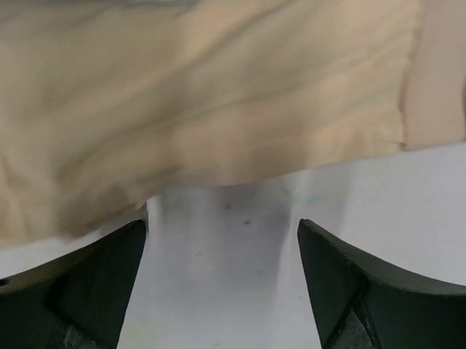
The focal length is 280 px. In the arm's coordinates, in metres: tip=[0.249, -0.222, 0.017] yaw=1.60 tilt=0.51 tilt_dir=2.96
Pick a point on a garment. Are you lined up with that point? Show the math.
Garment: at (128, 102)
Going straight down, the gripper lands at: (220, 215)
Offset right in the image ≈ -0.041 m
Offset up in the image ≈ 0.061 m
Image right, in the arm's axes = (cos(yaw), sin(yaw)) = (cos(1.60), sin(1.60)) = (-0.029, 1.000)
Image up, in the arm's axes = (-sin(yaw), cos(yaw)) = (-1.000, -0.029)
Move = offset right × image right + offset up × image up = -0.041 × (-0.029, 1.000) + 0.061 × (-1.000, -0.029) = (-0.060, -0.043) m
New position = tip + move = (0.249, -0.222) + (-0.060, -0.043) = (0.189, -0.265) m
Length of the move = √((-0.060)² + (-0.043)²) = 0.074 m
Lined up (within 0.02 m)? 0.074 ≥ 0.02, so no
